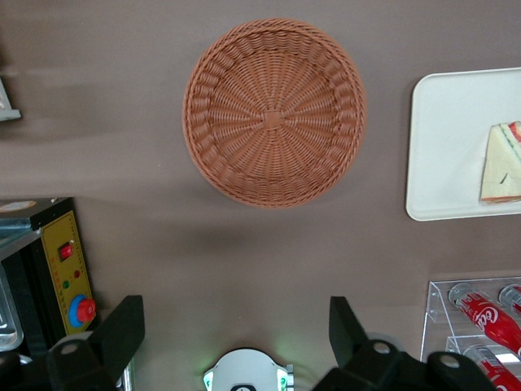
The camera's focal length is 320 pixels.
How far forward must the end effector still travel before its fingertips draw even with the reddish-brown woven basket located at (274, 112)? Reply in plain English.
Estimated 40.4 cm.

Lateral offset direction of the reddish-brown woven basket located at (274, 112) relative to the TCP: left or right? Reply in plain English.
Should be right.

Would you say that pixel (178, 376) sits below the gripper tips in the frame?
Yes.

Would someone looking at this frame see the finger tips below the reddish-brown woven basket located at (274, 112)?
Yes.

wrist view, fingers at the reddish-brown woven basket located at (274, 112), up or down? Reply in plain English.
I'd say up.

